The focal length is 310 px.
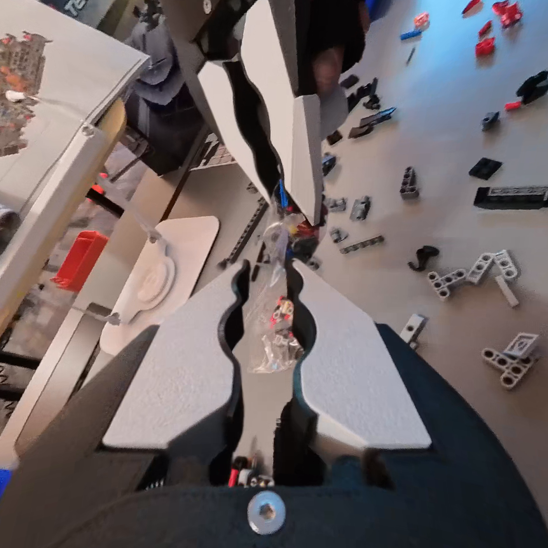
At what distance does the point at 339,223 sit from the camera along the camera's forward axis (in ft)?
1.067

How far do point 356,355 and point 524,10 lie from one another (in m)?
0.420

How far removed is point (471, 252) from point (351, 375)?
0.213 metres

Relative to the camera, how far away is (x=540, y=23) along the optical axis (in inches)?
11.98

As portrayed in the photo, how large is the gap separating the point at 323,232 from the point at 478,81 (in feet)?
0.835

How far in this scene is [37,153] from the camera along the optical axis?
32.0 cm

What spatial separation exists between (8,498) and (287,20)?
0.174 m

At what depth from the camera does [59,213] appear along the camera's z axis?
0.314 metres

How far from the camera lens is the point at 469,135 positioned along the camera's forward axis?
29.0 centimetres

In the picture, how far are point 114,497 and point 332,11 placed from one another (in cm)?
19.2

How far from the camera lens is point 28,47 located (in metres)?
0.359

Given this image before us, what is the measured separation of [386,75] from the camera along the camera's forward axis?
39.0cm

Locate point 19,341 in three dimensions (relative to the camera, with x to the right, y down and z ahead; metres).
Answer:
(-2.280, 0.629, 2.726)

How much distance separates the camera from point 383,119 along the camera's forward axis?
0.355 meters

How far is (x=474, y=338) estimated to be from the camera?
211 mm

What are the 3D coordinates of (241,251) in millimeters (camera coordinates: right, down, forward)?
(-41, -24, 387)

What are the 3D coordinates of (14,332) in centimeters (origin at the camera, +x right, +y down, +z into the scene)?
(-246.0, 57.8, 289.3)
